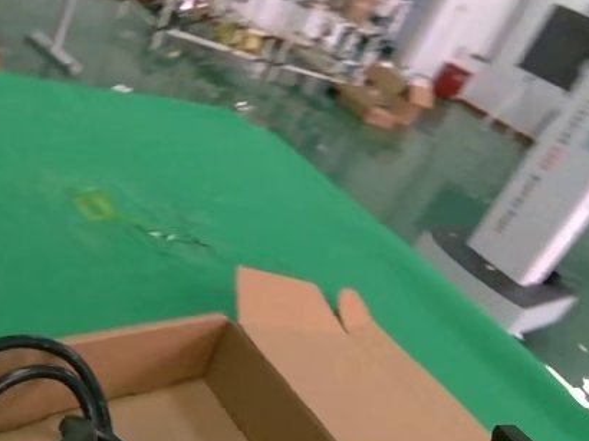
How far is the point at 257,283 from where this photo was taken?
0.431 metres

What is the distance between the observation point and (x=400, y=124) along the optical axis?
17.384 feet

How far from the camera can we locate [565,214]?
86.78 inches

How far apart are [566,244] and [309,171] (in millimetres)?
1833

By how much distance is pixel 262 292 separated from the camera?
16.89 inches

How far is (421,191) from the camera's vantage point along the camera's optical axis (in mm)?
3868

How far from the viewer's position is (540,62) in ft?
19.828

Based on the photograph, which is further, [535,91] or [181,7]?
[535,91]

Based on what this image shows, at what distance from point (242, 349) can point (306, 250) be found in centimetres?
27.4

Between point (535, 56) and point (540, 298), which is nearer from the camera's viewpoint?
point (540, 298)

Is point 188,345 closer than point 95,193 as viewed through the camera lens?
Yes

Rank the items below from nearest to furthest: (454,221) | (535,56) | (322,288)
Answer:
(322,288) < (454,221) < (535,56)

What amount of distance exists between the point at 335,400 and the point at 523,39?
22.891 ft

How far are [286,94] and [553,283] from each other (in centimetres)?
276.8

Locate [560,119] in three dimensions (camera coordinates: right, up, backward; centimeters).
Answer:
(100.3, 38.1, -218.5)

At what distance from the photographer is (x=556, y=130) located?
2.197m

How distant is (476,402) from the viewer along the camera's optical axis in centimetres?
53.1

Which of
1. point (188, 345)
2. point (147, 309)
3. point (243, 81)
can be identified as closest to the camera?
point (188, 345)

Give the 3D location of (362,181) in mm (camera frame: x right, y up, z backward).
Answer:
(422, 245, -3572)

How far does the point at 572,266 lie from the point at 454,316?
348.8 centimetres

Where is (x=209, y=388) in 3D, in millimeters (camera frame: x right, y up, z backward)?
(-59, -115, -386)

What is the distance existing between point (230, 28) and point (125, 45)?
919 mm

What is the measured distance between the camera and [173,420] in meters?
0.349
